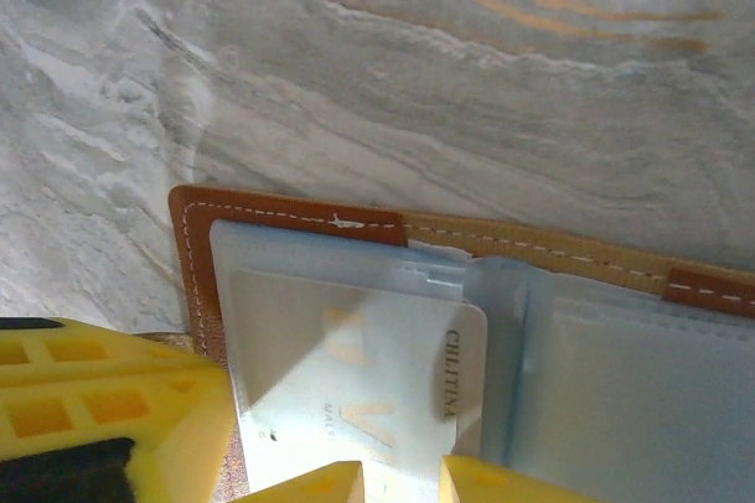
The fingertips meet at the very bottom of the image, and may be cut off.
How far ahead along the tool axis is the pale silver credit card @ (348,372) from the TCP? 12 millimetres
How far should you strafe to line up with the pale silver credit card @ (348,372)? left 11 millimetres
